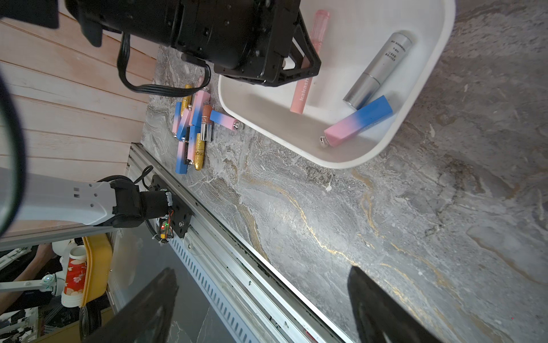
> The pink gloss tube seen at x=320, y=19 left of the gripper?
No.
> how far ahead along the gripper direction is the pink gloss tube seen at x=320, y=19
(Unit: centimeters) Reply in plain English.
The approach depth from the fingertips to the pink gloss tube seen at x=320, y=19 is about 19.0 centimeters.
